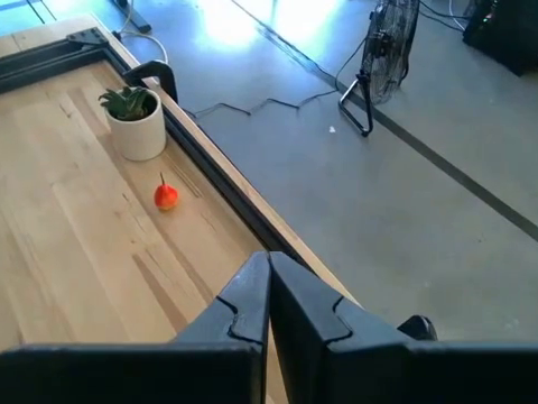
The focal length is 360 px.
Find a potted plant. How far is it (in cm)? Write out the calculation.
Pixel: (132, 104)
Endpoints: (125, 88), (149, 158)
Apparent size = √((149 - 125)² + (158 - 88)²) = 74 px
Actual size ≈ 10.0 cm
Depth = focal length × actual size / apparent size = 360 × 10.0 / 74 = 48.6 cm
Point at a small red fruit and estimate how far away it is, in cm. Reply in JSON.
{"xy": [167, 194], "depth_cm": 46.3}
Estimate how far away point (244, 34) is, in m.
2.40
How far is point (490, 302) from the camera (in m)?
1.34
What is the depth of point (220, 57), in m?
2.22
